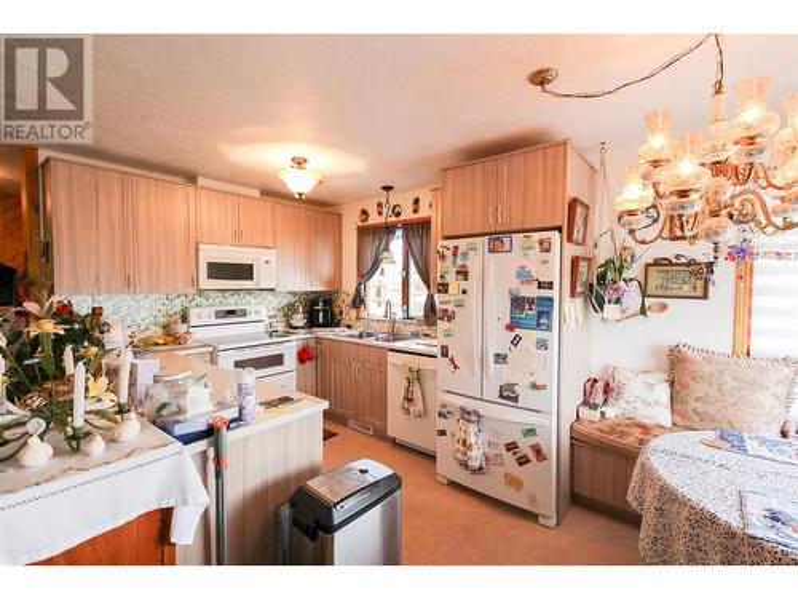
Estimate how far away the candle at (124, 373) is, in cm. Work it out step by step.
Opposite edges: (127, 348), (121, 405)
Real size: about 19.0 cm
Apparent size = sqrt((127 - 121)^2 + (405 - 348)^2) = 57 px
Focal length: about 350 px
Distance = focal length * real size / apparent size = 350 * 19.0 / 57 = 116.7 cm
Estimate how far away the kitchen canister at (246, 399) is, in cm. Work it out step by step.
Opposite edges: (246, 368), (246, 423)
Real size: about 21.4 cm
Apparent size = 423 - 368 = 55 px
Distance = focal length * real size / apparent size = 350 * 21.4 / 55 = 136.2 cm
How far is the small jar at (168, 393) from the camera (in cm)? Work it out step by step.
Opposite edges: (168, 373), (168, 416)
Real size: about 15.9 cm
Apparent size = 416 - 373 = 43 px
Distance = focal length * real size / apparent size = 350 * 15.9 / 43 = 129.4 cm
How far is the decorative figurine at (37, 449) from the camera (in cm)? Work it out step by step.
Opposite edges: (18, 453), (53, 453)
Real size: about 9.3 cm
Apparent size = 53 - 18 = 35 px
Distance = focal length * real size / apparent size = 350 * 9.3 / 35 = 93.0 cm
